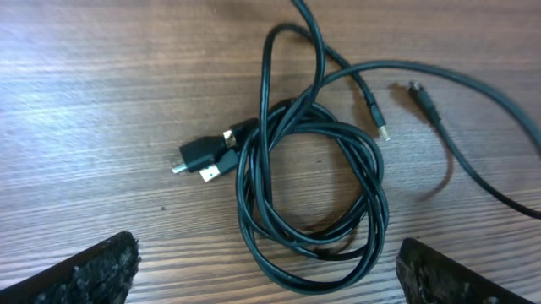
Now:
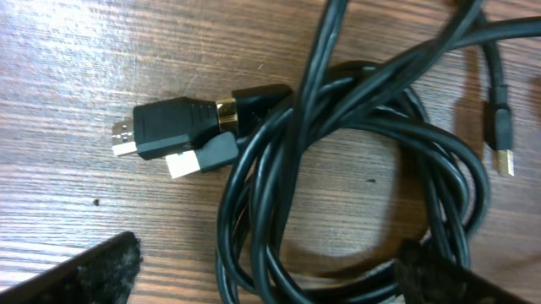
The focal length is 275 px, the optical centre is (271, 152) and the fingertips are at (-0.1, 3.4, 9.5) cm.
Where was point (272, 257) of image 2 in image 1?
[269, 206]
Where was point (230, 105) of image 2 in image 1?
[229, 133]
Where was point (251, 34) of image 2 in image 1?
[231, 98]
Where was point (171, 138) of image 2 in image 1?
[203, 157]
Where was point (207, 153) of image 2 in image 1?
[222, 163]
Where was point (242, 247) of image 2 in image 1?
[252, 207]
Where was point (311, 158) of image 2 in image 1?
[281, 156]
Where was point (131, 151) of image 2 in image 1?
[182, 169]
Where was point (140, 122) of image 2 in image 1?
[184, 153]
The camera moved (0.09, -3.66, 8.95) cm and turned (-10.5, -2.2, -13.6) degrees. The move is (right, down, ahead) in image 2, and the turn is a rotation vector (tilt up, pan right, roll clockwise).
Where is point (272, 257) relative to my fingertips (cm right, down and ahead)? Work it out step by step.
Same point in image 1: (269, 206)
Lens distortion: small
With the camera's turn undone = (269, 206) rotated by (10.5, 2.2, 13.6) degrees = (273, 155)
Disparity in y = 155 - 257 = -102 px
Pixels from centre = 155 - 152 = 3 px
Depth = (focal length * move down - pixels from centre * move ahead) / disparity = (275 * (-3.66) - 3 * 8.95) / (-102) = (-1006.5 - 26.85) / (-102) = -1033.35 / (-102) = 10.1 cm
Right of the camera = (x - centre x) * depth / focal length = (272 - 271) * 10.1 / 275 = 0.0 cm
Down from the camera = (y - centre y) * depth / focal length = (257 - 152) * 10.1 / 275 = 3.9 cm
Offset = (right, down, depth) - fingertips = (0.0, 3.9, 10.1) - (-0.1, 3.4, 9.5) = (0.1, 0.5, 0.6) cm
Between the fingers? yes
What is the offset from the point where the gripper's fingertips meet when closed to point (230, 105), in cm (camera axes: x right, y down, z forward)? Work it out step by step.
Same point in image 1: (229, 133)
Lens distortion: small
With the camera's turn undone = (229, 133) rotated by (10.5, 2.2, 13.6) degrees = (250, 73)
Disparity in y = 73 - 105 = -32 px
Pixels from centre = 73 - 152 = -79 px
Depth = (focal length * move down - pixels from centre * move ahead) / disparity = (275 * (-3.66) - (-79) * 8.95) / (-32) = (-1006.5 - (-707.05)) / (-32) = -299.45 / (-32) = 9.4 cm
Right of the camera = (x - centre x) * depth / focal length = (230 - 271) * 9.4 / 275 = -1.4 cm
Down from the camera = (y - centre y) * depth / focal length = (105 - 152) * 9.4 / 275 = -1.6 cm
Offset = (right, down, depth) - fingertips = (-1.4, -1.6, 9.4) - (-0.1, 3.4, 9.5) = (-1.3, -5.0, -0.1) cm
Between the fingers? no
